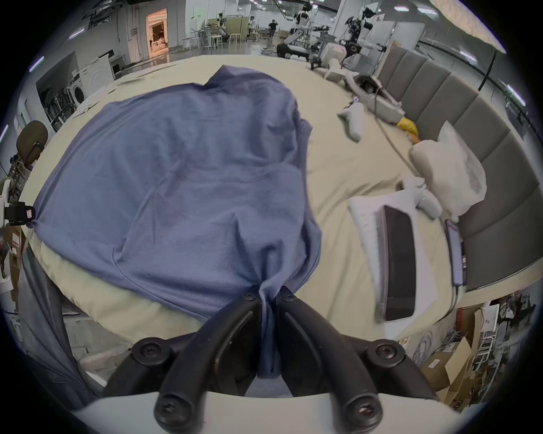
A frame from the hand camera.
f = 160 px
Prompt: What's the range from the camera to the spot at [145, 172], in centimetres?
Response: Approx. 17.9 cm.

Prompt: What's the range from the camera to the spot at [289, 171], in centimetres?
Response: Approx. 17.0 cm.

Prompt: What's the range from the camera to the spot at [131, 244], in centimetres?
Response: Approx. 12.8 cm.

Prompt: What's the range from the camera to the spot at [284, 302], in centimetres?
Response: Approx. 8.3 cm.

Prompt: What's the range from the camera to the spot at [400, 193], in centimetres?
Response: Approx. 22.5 cm.

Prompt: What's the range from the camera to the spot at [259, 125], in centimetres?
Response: Approx. 22.6 cm.

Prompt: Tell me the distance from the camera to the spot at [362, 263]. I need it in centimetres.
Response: Approx. 17.3 cm.

